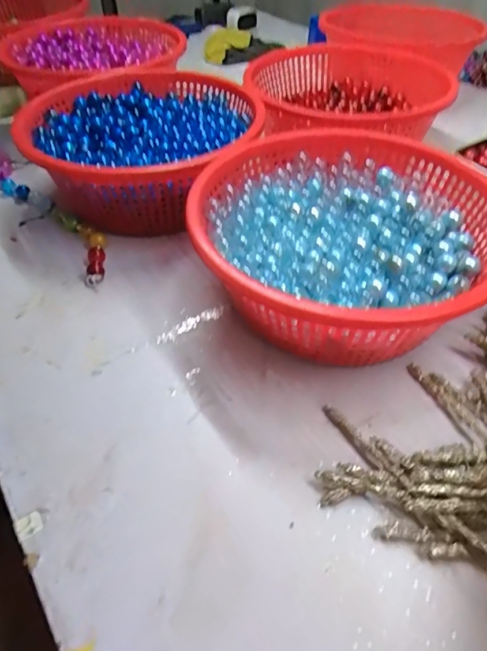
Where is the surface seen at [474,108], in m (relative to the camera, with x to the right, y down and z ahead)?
(0.489, -0.459, 0.949)

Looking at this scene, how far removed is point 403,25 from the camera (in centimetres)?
100.3

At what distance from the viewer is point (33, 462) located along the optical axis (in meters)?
0.45

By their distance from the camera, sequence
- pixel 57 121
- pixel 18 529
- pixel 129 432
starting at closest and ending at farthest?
1. pixel 18 529
2. pixel 129 432
3. pixel 57 121

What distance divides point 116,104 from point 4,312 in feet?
1.35

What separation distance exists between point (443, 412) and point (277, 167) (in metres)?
0.38

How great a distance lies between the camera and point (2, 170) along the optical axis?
2.699 feet

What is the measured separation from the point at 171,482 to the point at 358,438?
0.19 metres

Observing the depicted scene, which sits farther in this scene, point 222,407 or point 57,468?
point 222,407

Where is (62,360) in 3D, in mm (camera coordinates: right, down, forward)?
(-210, 41, 535)

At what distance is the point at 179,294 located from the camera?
600 millimetres

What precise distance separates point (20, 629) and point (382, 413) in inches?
37.56

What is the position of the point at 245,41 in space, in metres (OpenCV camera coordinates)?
(0.006, -0.772, 1.229)

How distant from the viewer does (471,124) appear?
944 millimetres

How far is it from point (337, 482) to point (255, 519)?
0.08m

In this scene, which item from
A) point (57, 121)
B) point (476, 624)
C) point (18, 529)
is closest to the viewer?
point (476, 624)

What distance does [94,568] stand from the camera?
1.270 ft

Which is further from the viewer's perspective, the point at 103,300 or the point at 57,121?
the point at 57,121

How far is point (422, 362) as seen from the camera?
0.52 m

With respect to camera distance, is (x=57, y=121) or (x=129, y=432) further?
(x=57, y=121)

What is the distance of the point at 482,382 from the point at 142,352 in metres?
0.38

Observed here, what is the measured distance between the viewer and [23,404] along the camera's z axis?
0.50 meters

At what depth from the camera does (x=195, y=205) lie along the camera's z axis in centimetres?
51.2
